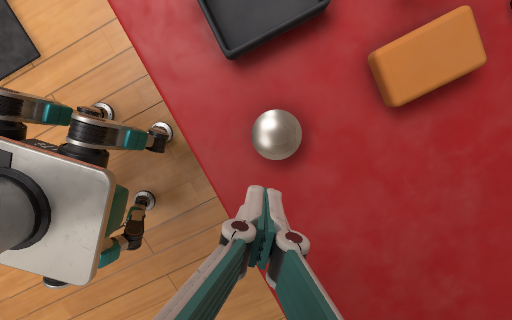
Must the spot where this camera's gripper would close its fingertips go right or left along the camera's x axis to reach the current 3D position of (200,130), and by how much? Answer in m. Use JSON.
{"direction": "left", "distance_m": 0.075}

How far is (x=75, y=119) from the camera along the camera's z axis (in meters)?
0.594

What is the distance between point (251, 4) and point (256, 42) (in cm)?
5.0

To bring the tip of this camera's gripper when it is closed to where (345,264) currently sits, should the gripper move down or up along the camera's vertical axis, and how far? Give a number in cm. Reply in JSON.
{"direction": "down", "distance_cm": 11.3}

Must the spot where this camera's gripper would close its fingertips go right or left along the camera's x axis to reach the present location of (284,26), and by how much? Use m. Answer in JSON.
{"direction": "right", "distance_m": 0.027}

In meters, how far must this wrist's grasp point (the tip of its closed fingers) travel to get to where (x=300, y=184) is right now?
0.171

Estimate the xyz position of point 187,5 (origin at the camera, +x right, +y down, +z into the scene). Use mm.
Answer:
(-80, -181, 290)

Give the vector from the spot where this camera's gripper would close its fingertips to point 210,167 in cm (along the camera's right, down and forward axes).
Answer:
(-6.4, -2.5, 15.9)

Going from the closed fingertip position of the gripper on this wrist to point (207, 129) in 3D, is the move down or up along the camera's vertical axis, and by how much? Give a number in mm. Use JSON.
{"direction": "up", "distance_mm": 74}

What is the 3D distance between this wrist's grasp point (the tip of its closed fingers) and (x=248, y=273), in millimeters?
1163

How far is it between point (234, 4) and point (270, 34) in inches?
2.34

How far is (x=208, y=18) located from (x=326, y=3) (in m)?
0.127

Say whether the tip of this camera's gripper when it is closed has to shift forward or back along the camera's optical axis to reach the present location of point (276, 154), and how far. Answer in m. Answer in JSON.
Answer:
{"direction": "forward", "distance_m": 0.123}

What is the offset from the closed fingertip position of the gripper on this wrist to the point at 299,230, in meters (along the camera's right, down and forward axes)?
(0.056, 0.063, 0.174)

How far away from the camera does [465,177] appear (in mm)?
326

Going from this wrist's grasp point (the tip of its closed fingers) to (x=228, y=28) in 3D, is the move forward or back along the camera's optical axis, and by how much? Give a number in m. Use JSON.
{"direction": "forward", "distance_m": 0.120}

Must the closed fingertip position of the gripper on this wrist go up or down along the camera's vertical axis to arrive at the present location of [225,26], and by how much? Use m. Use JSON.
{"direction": "up", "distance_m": 0.191}

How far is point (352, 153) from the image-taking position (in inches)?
12.66

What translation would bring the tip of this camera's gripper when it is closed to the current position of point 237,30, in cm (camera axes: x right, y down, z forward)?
(-2.5, -18.6, 12.1)

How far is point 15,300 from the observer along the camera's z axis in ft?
4.117
